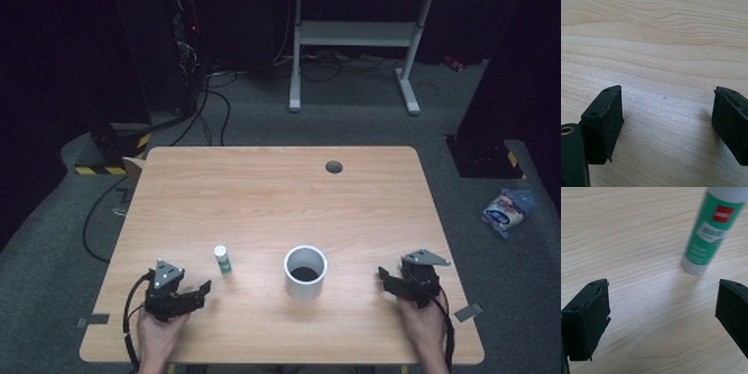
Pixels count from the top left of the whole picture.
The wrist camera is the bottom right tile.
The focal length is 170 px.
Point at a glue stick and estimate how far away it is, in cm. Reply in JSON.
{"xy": [709, 231], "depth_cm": 11.6}
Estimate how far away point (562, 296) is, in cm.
13.4
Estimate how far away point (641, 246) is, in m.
0.170
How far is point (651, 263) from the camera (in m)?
0.159
